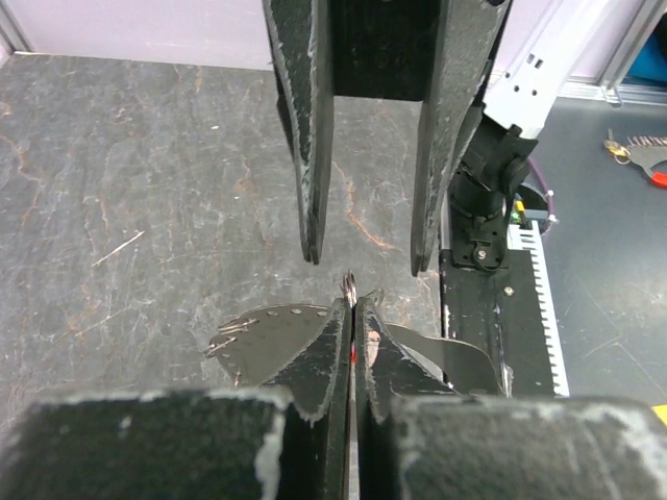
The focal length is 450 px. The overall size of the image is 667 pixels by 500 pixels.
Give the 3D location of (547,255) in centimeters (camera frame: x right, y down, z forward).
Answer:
(26.9, 0.7, 55.0)

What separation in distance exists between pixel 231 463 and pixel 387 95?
0.561 ft

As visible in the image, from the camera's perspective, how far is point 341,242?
56.3 centimetres

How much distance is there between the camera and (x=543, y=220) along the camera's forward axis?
57.9 cm

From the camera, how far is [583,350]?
0.48 m

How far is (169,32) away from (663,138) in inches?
32.15

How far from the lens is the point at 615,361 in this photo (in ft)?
1.55

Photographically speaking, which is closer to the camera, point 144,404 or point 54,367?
point 144,404

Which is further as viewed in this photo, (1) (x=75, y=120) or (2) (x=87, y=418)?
(1) (x=75, y=120)

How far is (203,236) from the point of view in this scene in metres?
0.57

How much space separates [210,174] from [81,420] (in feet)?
2.04

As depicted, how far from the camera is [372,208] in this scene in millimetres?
594

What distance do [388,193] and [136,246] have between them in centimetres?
32.6

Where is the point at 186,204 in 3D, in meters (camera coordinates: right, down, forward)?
(-0.190, -0.059, 0.596)

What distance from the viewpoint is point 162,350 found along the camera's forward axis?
0.49 metres

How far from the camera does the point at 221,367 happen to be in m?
0.47
